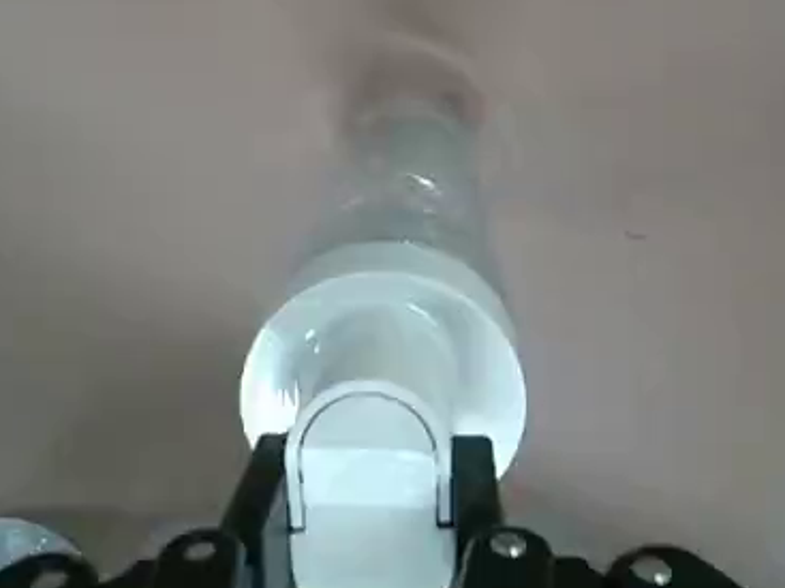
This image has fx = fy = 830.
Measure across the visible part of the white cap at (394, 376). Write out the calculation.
Physical size ≈ 7.0 cm
Opposite edges: (295, 578), (452, 260)
Apparent size = √((452 − 295)² + (578 − 260)²) = 355 px
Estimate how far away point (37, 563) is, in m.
0.105
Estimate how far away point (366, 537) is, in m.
0.140
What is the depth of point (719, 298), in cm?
42.3
